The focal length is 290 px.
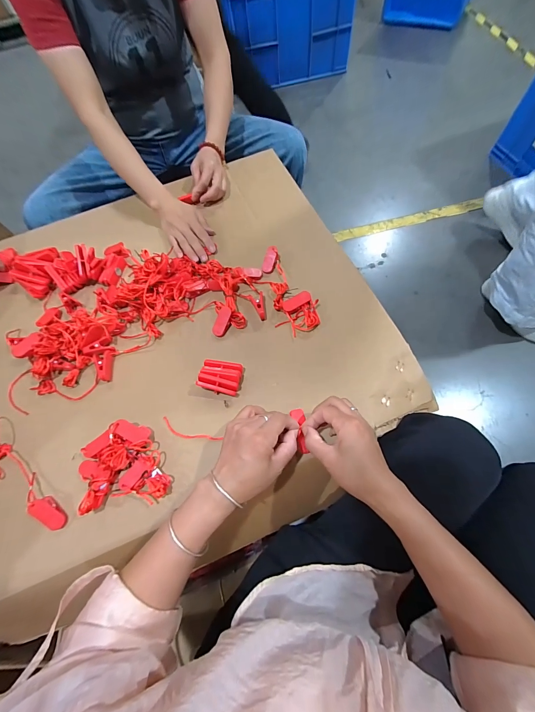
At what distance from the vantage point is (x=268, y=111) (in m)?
1.084

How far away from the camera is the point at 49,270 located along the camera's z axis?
52.6cm

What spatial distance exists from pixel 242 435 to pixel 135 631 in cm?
20.9

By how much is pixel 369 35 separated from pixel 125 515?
2535 millimetres

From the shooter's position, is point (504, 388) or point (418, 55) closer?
point (504, 388)

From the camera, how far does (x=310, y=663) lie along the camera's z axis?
0.235 metres

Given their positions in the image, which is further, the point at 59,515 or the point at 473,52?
the point at 473,52

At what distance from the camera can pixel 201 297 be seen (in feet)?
1.685

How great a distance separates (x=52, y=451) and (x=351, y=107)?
1793mm

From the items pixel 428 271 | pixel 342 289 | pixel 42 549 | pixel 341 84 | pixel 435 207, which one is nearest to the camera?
pixel 42 549

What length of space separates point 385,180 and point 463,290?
593 millimetres

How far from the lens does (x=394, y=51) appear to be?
1.575m

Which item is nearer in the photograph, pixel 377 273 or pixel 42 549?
pixel 42 549

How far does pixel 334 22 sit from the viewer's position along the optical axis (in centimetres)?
135.5

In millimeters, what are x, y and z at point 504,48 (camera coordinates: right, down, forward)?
(1203, -1563, 1488)

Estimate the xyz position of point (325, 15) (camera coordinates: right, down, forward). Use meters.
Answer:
(0.267, -1.559, 1.339)

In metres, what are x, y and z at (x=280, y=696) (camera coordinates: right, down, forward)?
(0.010, 0.242, 0.208)

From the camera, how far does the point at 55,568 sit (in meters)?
0.372

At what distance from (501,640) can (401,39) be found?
2498 mm

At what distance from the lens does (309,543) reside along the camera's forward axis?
0.387 meters

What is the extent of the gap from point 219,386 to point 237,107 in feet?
3.710

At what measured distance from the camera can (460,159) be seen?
123.4 centimetres

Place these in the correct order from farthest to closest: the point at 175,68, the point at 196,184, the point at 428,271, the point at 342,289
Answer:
the point at 428,271 > the point at 175,68 > the point at 196,184 > the point at 342,289
